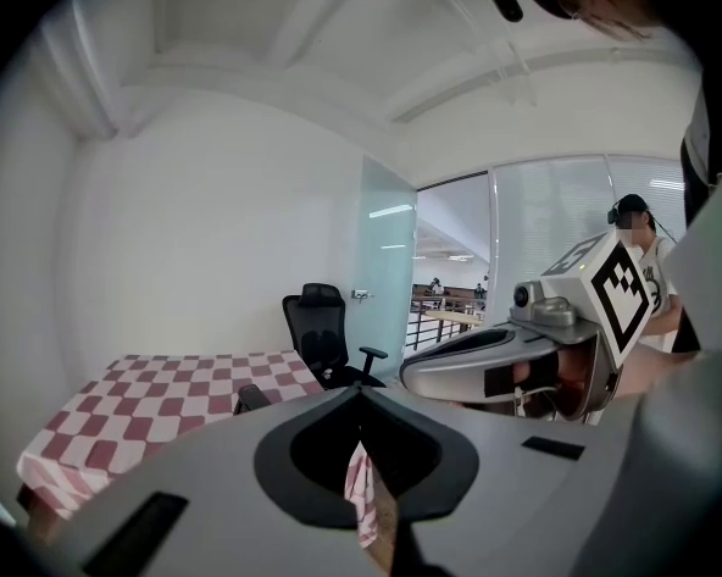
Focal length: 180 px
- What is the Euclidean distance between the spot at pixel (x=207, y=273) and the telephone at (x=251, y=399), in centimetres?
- ~103.9 centimetres.
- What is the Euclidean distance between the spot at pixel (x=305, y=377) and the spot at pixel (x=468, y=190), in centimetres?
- ~232.0 centimetres.
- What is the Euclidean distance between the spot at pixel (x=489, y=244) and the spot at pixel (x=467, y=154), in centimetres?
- ~103.9 centimetres.
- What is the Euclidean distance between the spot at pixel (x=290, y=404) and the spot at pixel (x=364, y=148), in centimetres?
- ~223.8 centimetres.
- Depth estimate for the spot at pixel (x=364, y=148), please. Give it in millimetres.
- ~1693 millimetres.
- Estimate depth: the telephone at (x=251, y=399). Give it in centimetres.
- ~35.8 centimetres.
